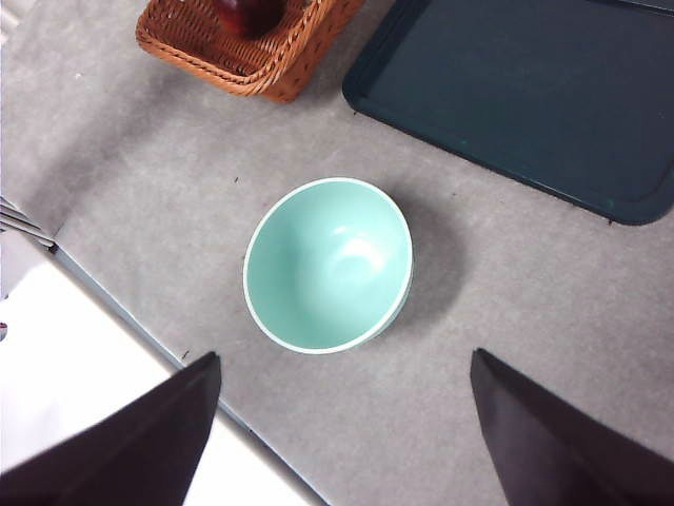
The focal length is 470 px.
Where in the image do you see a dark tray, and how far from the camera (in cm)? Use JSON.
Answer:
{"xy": [528, 95], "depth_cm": 35.3}

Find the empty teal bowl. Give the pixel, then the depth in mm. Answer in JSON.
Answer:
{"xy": [328, 265], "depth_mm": 368}

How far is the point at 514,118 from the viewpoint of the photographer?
350mm

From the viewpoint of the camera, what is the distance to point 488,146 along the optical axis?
350mm

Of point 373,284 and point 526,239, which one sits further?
point 373,284

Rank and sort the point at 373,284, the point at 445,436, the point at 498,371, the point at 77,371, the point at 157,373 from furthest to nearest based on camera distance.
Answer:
the point at 77,371
the point at 157,373
the point at 373,284
the point at 445,436
the point at 498,371

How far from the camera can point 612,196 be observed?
30.8cm

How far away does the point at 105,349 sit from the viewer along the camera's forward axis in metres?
0.425

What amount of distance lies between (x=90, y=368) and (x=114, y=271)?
0.089 metres

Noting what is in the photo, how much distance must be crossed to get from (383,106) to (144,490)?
14.05 inches

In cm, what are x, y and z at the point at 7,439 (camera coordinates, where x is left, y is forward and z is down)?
(30.8, 43.2, 17.1)

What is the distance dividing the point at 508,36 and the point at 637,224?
179mm

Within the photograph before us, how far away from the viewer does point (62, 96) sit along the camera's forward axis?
0.571 m

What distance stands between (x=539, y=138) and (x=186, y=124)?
0.331 metres

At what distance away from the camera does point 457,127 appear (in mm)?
365

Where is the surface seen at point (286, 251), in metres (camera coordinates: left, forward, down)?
(0.045, 0.364, 0.000)

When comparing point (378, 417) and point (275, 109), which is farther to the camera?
point (275, 109)

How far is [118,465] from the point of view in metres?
0.077

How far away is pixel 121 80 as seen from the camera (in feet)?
1.770
